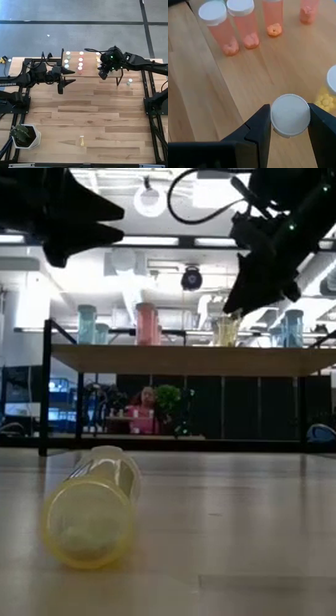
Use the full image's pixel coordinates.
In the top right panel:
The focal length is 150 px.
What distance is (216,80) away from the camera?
36.2 centimetres

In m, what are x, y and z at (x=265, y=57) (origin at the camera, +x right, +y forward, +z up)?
(0.017, 0.192, 0.034)

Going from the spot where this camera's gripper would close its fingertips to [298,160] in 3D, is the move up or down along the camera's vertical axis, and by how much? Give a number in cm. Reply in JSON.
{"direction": "down", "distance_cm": 5.4}

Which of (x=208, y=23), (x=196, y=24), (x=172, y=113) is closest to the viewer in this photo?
(x=208, y=23)

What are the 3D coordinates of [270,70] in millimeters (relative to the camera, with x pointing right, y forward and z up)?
(22, 184, 17)

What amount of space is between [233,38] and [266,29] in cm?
5.5

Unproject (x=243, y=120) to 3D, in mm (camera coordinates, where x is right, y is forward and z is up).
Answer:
(-9, 165, -39)

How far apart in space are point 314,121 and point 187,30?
17.82 inches

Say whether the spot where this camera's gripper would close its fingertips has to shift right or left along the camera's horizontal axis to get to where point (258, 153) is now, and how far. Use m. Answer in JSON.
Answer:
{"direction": "left", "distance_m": 0.025}

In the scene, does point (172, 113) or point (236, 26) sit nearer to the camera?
point (236, 26)

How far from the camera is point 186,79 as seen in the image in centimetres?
37.7

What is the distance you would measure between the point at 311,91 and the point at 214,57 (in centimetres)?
12.9

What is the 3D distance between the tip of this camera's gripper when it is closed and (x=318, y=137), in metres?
0.03

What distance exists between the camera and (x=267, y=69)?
0.605ft

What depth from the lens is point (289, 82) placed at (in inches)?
6.80

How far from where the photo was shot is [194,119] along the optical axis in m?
0.33

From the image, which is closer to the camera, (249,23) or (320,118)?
(320,118)

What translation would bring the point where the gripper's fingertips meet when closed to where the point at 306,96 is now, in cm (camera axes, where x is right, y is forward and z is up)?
(3.4, 5.7, 0.5)

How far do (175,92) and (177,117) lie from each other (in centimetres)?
6.1

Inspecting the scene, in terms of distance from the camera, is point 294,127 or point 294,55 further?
point 294,55

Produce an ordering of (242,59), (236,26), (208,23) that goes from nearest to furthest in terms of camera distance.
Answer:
(208,23) → (236,26) → (242,59)

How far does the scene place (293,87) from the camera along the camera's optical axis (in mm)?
170

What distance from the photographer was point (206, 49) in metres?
0.41

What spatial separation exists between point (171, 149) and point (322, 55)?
0.18 metres

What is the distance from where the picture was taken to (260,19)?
0.22m

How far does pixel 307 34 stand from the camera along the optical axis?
0.642ft

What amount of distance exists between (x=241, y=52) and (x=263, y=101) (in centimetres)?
7.3
